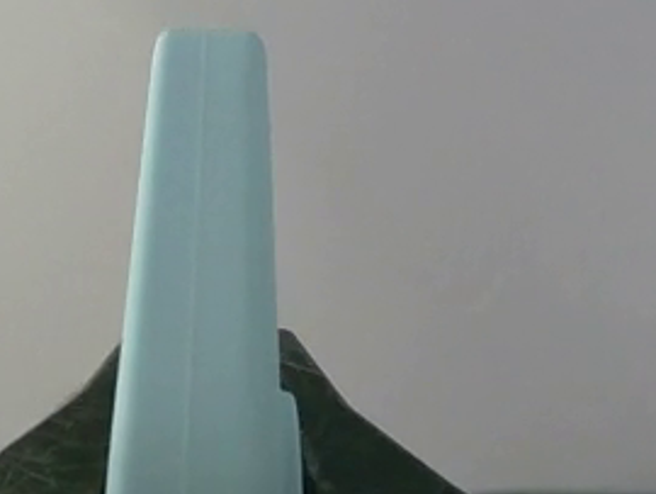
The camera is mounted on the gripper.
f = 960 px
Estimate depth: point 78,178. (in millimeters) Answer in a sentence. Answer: Relative to the camera, point 78,178 sits at a depth of 752 millimeters.
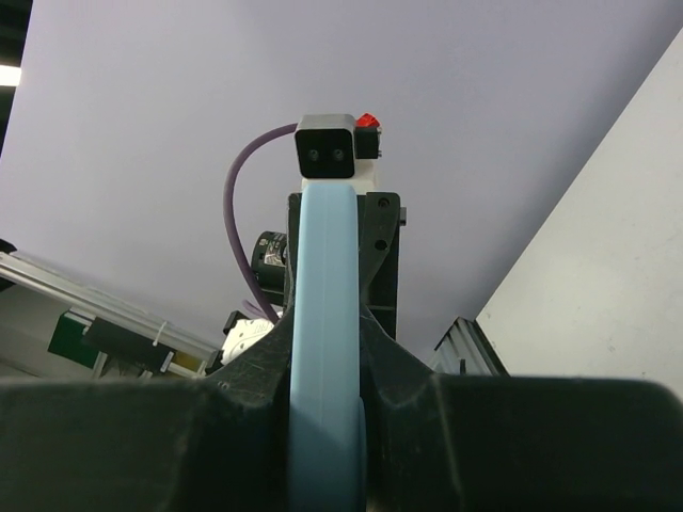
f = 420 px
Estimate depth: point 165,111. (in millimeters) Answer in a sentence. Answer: Relative to the camera, point 165,111 sits at a depth of 717 millimeters.
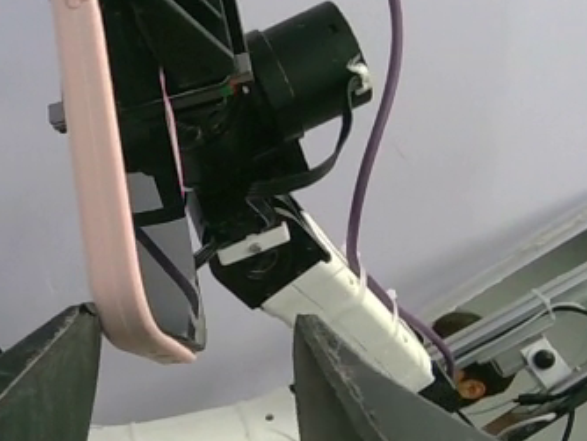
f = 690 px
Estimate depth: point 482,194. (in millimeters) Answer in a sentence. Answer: Relative to the camera, point 482,194 sits at a depth of 902 millimeters.
